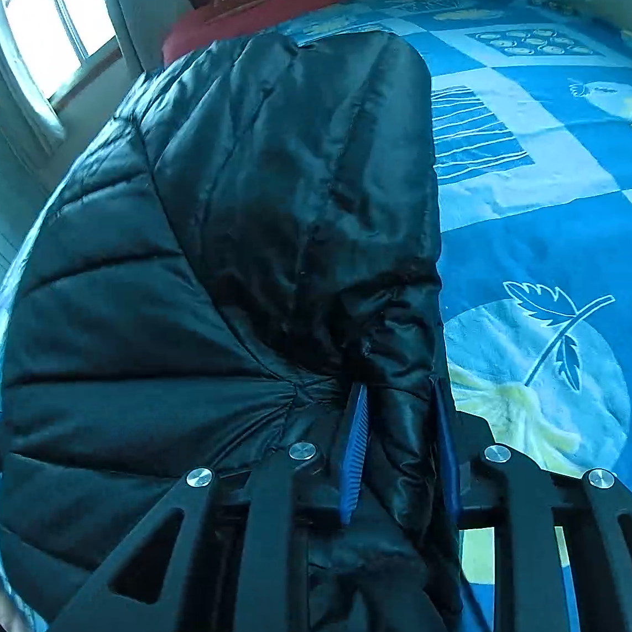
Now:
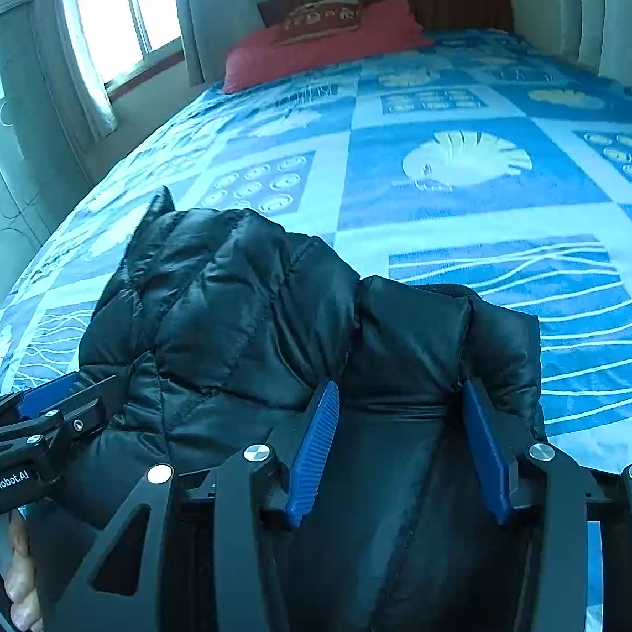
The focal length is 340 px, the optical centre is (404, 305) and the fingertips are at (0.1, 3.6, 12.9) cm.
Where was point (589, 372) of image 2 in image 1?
[454, 152]
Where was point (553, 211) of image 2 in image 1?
[435, 78]
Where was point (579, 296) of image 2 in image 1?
[447, 117]
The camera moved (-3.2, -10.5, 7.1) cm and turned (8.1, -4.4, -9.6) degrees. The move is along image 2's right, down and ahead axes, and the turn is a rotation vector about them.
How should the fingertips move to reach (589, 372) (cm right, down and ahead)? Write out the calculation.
In image 1: (454, 152)
Lens distortion: too large to triangulate
Estimated depth ≈ 16.1 cm
Right of the camera ≈ 9.9 cm
Down from the camera ≈ 3.6 cm
From the fingertips = (right, down, depth) - fingertips = (9.9, 3.6, 16.1) - (0.1, 3.6, 12.9) = (9.8, 0.0, 3.2) cm
Between the fingers? no
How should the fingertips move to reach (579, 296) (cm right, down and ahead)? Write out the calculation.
In image 1: (447, 117)
Lens distortion: too large to triangulate
Estimated depth ≈ 19.4 cm
Right of the camera ≈ 11.0 cm
Down from the camera ≈ -0.6 cm
From the fingertips = (right, down, depth) - fingertips = (11.0, -0.6, 19.4) - (0.1, 3.6, 12.9) = (10.9, -4.2, 6.5) cm
Between the fingers? no
